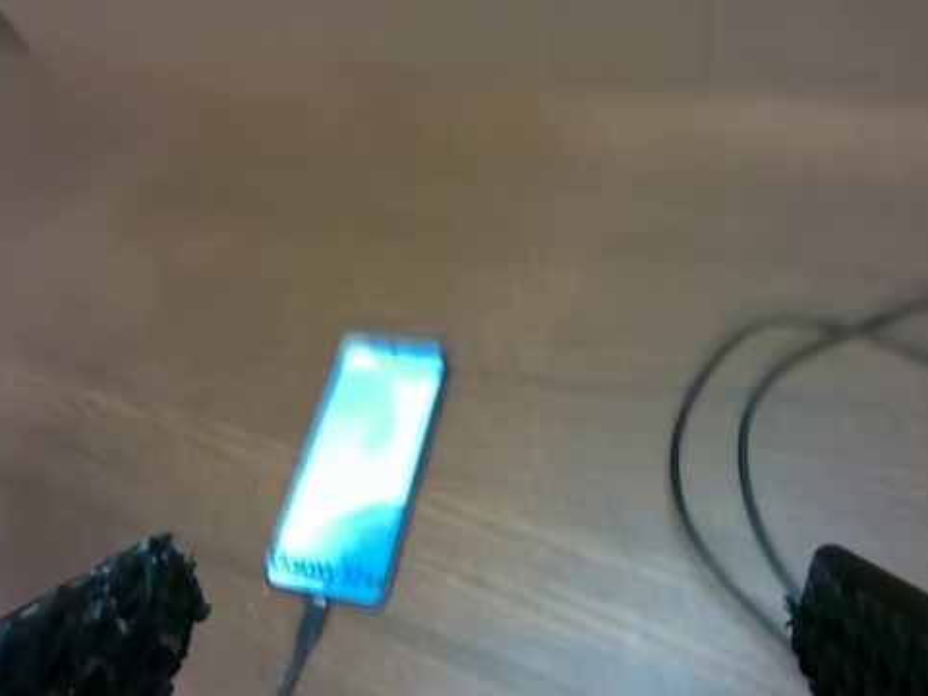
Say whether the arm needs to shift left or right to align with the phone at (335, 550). left
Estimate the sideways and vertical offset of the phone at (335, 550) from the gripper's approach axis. left: 96 mm / down: 183 mm
